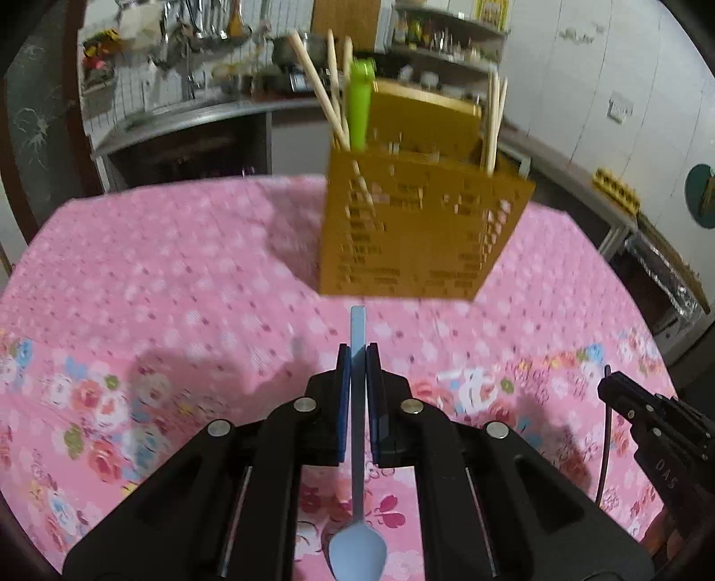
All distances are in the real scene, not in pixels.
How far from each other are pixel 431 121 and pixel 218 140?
90.7cm

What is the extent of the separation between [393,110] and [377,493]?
27.5 centimetres

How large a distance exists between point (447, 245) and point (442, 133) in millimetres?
101

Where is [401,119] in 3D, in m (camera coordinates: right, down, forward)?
(0.036, -0.136, 0.196)

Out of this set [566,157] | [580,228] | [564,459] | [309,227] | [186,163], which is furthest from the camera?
[566,157]

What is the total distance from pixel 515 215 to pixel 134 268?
0.355m

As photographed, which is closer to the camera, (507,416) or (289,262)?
(507,416)

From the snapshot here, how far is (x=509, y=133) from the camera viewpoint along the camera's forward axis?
107.3cm

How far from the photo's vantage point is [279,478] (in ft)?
0.151

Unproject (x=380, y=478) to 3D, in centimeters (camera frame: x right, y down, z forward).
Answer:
(1.4, 12.1, 14.1)

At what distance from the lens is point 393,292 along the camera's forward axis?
238 mm

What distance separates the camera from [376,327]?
0.221 meters

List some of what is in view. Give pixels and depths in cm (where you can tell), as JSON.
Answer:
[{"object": "yellow slotted utensil holder", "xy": [420, 228], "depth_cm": 19.0}, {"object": "light blue spoon", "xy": [358, 554]}, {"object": "green utensil", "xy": [360, 112], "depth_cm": 18.1}, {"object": "pink floral tablecloth", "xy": [157, 268], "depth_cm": 22.0}]

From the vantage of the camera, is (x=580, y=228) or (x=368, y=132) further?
(x=580, y=228)

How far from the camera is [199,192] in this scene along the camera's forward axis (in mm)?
312

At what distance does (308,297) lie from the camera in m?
0.230

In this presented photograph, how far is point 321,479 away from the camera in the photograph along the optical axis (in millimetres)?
137

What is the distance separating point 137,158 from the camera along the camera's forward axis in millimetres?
634
